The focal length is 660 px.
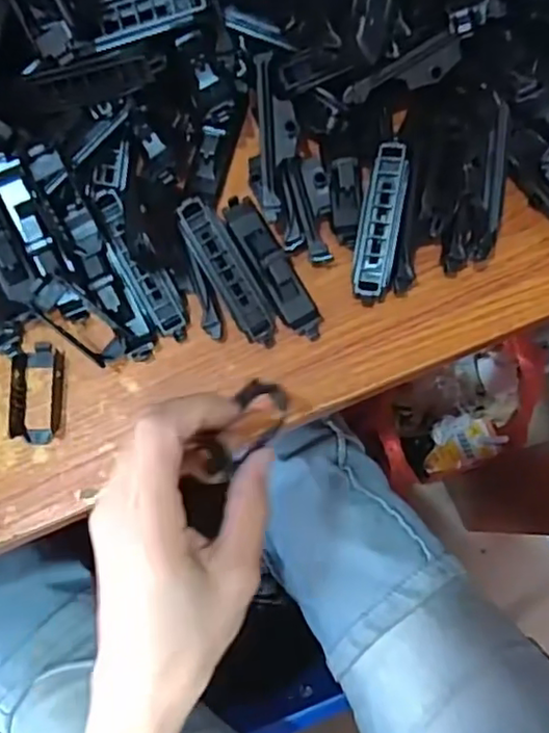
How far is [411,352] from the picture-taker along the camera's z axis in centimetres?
34.0

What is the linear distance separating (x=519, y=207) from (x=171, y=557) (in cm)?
26.0

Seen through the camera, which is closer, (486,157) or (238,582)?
(238,582)

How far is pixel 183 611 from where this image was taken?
233 mm

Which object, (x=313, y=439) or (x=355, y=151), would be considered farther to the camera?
(x=313, y=439)

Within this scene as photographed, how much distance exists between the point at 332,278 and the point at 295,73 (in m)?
0.100

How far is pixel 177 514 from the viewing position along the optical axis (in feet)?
0.775

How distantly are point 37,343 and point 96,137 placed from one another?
0.105 metres

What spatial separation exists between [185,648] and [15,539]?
13.0 centimetres

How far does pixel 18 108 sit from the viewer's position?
322 millimetres

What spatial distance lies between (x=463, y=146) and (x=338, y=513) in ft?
0.881

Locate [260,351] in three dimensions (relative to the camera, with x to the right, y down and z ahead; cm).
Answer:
(-0.7, -0.6, 33.8)

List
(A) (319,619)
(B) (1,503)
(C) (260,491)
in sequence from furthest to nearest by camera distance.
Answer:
(A) (319,619) > (B) (1,503) > (C) (260,491)

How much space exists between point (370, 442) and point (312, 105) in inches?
16.22

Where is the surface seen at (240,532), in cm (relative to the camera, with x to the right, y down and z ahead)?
(-1.4, 6.7, 25.7)

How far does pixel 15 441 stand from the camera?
0.324m

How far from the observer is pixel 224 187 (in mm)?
356

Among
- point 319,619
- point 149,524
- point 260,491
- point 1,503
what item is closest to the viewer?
point 149,524

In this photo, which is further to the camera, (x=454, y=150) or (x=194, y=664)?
(x=454, y=150)

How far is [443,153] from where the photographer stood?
0.343 m

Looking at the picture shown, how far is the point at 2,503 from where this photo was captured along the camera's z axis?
320 millimetres

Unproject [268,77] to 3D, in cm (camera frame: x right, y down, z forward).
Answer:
(-0.3, -13.9, 33.2)

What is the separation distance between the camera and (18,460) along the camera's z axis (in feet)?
1.066
